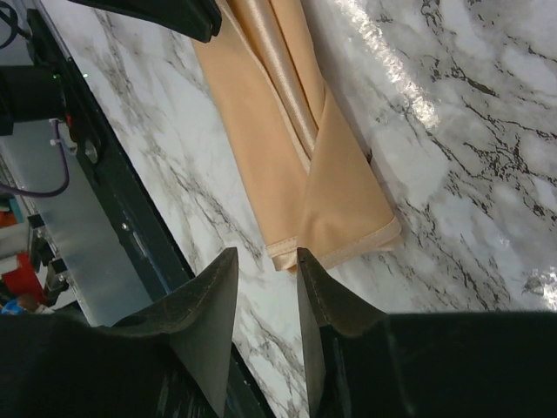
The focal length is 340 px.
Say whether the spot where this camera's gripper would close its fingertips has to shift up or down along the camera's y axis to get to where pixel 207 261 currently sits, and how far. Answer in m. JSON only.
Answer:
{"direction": "down", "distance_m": 0.029}

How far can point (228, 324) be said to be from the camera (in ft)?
0.380

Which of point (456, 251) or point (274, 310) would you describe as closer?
point (456, 251)

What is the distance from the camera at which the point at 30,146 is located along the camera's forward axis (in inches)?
24.90

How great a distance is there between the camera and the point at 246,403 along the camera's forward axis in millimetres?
372

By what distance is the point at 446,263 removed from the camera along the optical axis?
16.9 centimetres

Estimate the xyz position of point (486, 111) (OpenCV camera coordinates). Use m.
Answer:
(0.083, -0.040, 0.136)

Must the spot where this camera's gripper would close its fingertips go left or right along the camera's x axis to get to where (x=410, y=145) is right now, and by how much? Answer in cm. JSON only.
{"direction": "right", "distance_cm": 6.7}

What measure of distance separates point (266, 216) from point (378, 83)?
0.095 meters

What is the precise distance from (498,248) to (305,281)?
3.97 inches

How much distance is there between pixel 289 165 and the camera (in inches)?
7.49

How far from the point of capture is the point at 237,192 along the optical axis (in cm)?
26.3

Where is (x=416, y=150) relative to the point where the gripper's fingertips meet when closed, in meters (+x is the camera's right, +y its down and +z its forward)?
(0.070, -0.048, 0.011)

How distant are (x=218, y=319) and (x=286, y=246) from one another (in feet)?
0.339

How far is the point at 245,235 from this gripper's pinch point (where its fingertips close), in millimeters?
126

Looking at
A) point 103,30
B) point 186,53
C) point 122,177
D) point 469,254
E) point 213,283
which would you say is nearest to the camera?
point 213,283

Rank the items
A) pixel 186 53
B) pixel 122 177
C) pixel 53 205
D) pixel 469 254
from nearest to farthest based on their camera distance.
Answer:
pixel 469 254
pixel 186 53
pixel 122 177
pixel 53 205

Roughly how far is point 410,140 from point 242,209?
142mm

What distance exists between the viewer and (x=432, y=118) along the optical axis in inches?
5.95

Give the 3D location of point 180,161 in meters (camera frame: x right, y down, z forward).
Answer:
(-0.089, -0.044, 0.303)

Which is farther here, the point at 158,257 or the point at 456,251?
the point at 158,257

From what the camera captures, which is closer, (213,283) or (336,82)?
(213,283)

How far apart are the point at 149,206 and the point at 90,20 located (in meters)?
0.194

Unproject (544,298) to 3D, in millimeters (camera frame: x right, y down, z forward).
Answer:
(113, 37, 144)

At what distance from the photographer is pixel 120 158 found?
1.276 feet

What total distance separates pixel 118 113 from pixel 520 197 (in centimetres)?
35.7

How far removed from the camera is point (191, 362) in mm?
69
